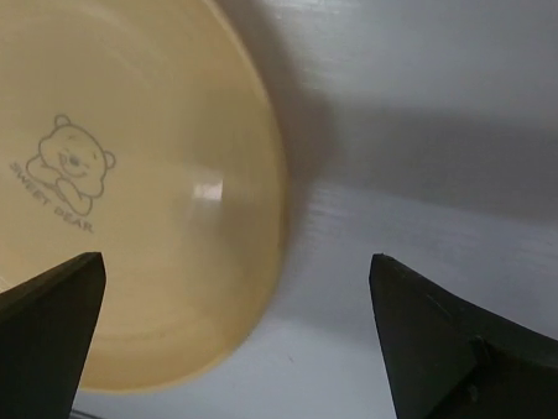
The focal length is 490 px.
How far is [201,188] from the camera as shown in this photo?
188mm

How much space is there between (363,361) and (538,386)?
0.149 meters

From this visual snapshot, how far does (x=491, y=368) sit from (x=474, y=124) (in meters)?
0.102

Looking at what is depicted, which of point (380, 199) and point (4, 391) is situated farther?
point (380, 199)

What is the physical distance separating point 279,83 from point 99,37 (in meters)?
0.068

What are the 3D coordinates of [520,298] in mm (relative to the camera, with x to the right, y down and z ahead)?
(87, 32, 179)

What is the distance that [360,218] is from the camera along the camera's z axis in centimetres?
18.0

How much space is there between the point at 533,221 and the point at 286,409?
13.6 cm

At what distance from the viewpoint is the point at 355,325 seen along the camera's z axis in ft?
0.655

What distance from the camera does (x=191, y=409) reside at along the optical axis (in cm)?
24.3

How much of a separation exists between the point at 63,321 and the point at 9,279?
0.136 metres

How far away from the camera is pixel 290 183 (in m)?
0.181

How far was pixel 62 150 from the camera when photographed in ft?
0.637

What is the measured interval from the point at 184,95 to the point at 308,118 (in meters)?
0.045

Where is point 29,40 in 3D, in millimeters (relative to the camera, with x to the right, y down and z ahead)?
(-95, -64, 178)

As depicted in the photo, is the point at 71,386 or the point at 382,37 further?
the point at 382,37

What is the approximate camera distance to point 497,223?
6.70 inches

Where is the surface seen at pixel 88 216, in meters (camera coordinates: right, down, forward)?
(-0.082, 0.003, 0.205)

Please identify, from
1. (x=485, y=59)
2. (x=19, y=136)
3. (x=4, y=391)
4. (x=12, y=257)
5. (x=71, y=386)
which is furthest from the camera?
(x=12, y=257)

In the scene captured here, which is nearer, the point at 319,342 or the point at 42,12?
the point at 42,12

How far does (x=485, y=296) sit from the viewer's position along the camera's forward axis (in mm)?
182

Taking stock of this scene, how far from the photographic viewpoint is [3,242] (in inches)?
8.71

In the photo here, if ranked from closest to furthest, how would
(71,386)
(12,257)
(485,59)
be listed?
(71,386) → (485,59) → (12,257)
